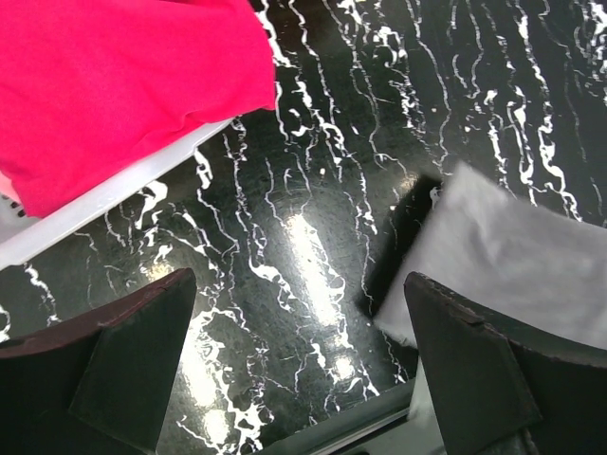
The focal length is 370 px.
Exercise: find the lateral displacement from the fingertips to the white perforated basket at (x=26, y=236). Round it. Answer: left: 18 cm
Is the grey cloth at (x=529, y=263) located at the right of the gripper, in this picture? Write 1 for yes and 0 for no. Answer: 1
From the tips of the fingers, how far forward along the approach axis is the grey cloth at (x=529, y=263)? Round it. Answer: 17 cm
